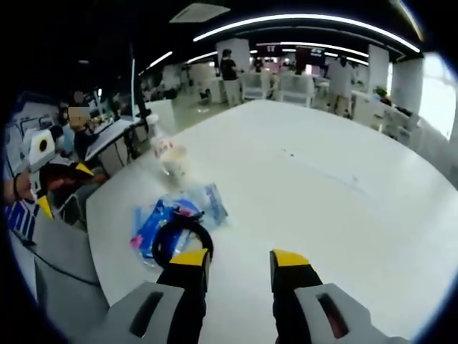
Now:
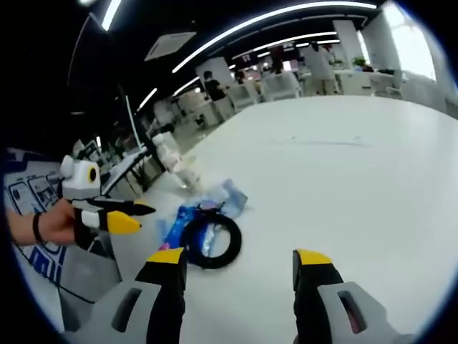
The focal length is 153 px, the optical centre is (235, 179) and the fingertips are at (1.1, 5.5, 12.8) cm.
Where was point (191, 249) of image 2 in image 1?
[163, 250]
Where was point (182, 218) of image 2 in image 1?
[159, 213]
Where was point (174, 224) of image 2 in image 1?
[150, 216]
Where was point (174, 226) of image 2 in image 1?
[150, 218]
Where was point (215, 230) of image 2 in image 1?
[189, 237]
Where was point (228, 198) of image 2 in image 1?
[208, 207]
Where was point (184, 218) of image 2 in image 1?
[160, 214]
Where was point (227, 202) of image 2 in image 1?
[207, 212]
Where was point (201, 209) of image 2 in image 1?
[179, 213]
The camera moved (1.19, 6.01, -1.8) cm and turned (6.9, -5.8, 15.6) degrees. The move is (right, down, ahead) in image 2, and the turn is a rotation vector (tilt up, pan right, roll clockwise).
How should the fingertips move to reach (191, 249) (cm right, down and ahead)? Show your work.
Same point in image 1: (163, 250)
Lens distortion: too large to triangulate
Depth ~ 22.9 cm
Right of the camera ~ -7.4 cm
Down from the camera ~ 11.7 cm
Offset = (right, down, depth) - fingertips = (-7.4, 11.7, 22.9) - (1.1, 5.5, 12.8) = (-8.5, 6.2, 10.1) cm
Between the fingers? no
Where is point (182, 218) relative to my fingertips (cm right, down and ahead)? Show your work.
Same point in image 1: (159, 213)
Lens distortion: too large to triangulate
Depth ~ 31.2 cm
Right of the camera ~ -11.5 cm
Down from the camera ~ 8.5 cm
Offset = (right, down, depth) - fingertips = (-11.5, 8.5, 31.2) - (1.1, 5.5, 12.8) = (-12.6, 3.0, 18.4) cm
Between the fingers? no
